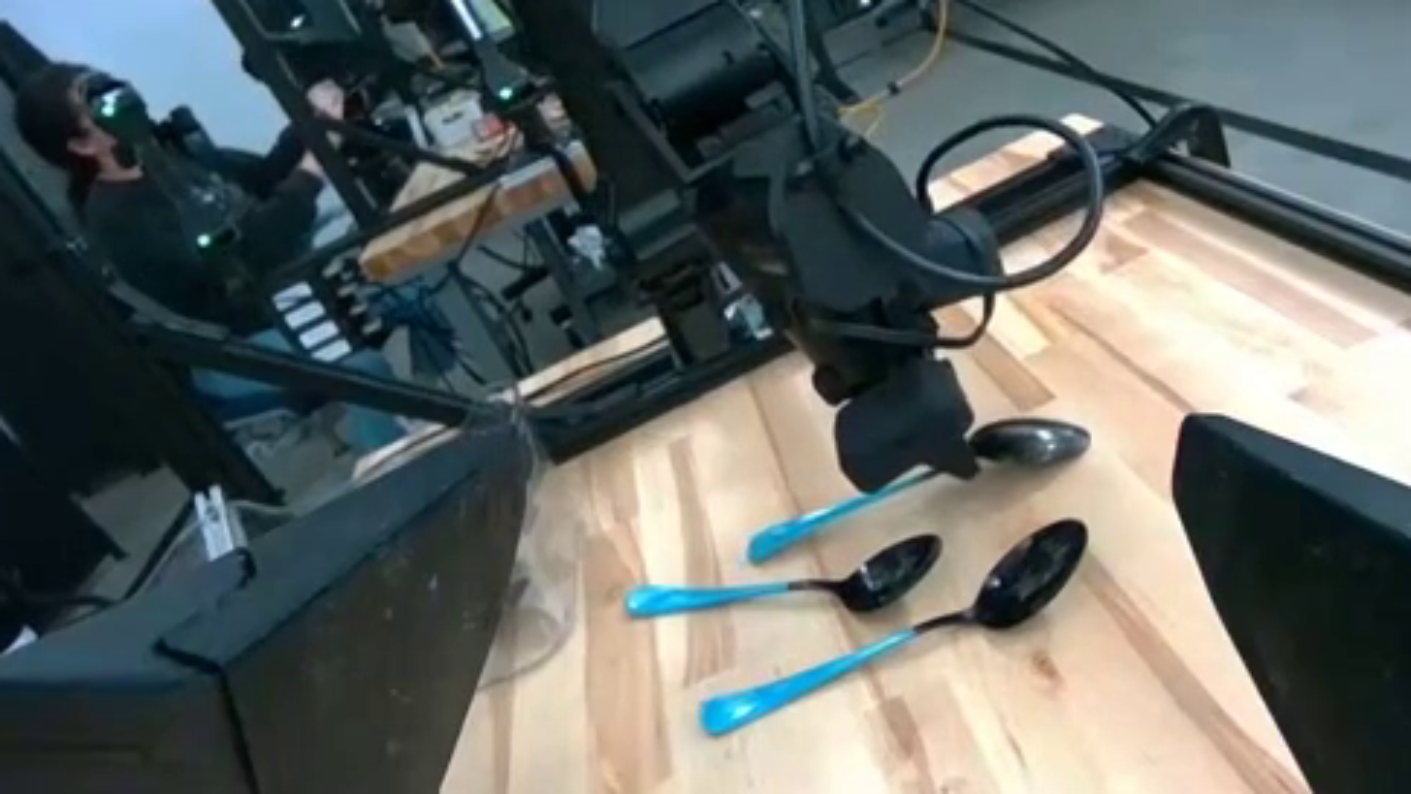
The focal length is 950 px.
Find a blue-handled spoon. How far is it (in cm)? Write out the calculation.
Location: (1031, 574)
Edges: (723, 734), (1083, 549)
Apparent size = sqrt((1083 - 723)^2 + (734 - 549)^2) = 405 px
Real size ≈ 19.1 cm
Distance = focal length * real size / apparent size = 950 * 19.1 / 405 = 44.8 cm
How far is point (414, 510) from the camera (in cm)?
8.2
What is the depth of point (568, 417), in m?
0.748
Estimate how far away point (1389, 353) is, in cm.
48.5
